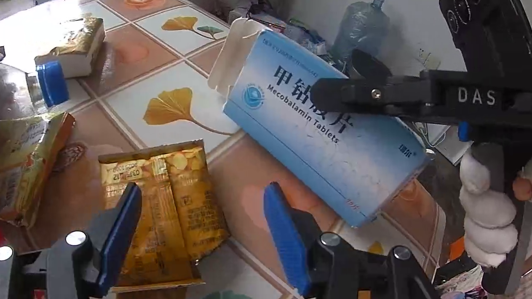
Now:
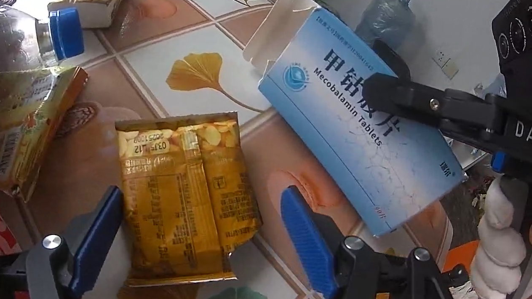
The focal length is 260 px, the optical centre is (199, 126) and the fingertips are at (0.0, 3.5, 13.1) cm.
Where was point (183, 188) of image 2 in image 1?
[154, 206]
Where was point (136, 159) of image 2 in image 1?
[115, 185]
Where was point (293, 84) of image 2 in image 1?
[252, 103]
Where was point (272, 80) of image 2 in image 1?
[234, 103]
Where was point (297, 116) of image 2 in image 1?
[261, 131]
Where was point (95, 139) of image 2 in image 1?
[85, 173]
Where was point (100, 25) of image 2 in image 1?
[81, 74]
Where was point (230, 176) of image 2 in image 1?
[195, 194]
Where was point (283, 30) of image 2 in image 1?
[238, 56]
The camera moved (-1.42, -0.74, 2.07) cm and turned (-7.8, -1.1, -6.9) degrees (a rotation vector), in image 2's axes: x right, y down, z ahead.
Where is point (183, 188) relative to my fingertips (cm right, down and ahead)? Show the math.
In image 1: (154, 206)
Lens distortion: too large to triangulate
Estimated depth ≈ 11.3 cm
Right of the camera = (x - centre x) · depth / focal length = (183 - 199) · 11.3 / 260 = -0.7 cm
Down from the camera = (y - centre y) · depth / focal length = (188 - 126) · 11.3 / 260 = 2.7 cm
From the fingertips = (right, down, depth) - fingertips = (-0.7, 2.7, 11.3) - (0.0, 3.5, 13.1) = (-0.7, -0.8, -1.8) cm
Between the fingers? maybe
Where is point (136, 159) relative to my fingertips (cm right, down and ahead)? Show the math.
In image 1: (115, 185)
Lens distortion: too large to triangulate
Estimated depth ≈ 11.8 cm
Right of the camera = (x - centre x) · depth / focal length = (136 - 199) · 11.8 / 260 = -2.9 cm
Down from the camera = (y - centre y) · depth / focal length = (159 - 126) · 11.8 / 260 = 1.5 cm
From the fingertips = (right, down, depth) - fingertips = (-2.9, 1.5, 11.8) - (0.0, 3.5, 13.1) = (-2.9, -2.0, -1.3) cm
Between the fingers? no
